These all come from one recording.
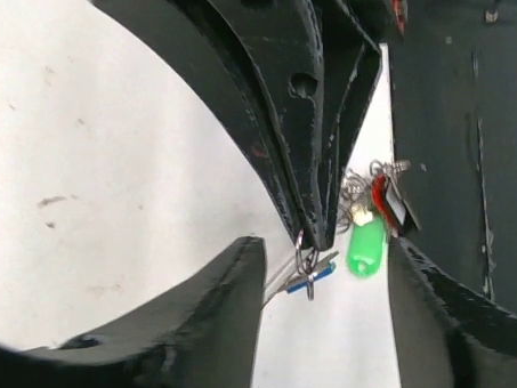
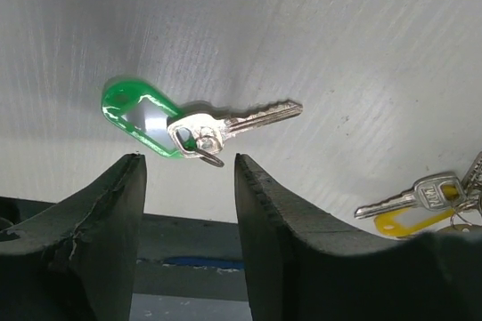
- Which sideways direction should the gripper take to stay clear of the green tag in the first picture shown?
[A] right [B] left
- B
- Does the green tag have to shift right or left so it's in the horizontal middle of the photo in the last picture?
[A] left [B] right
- B
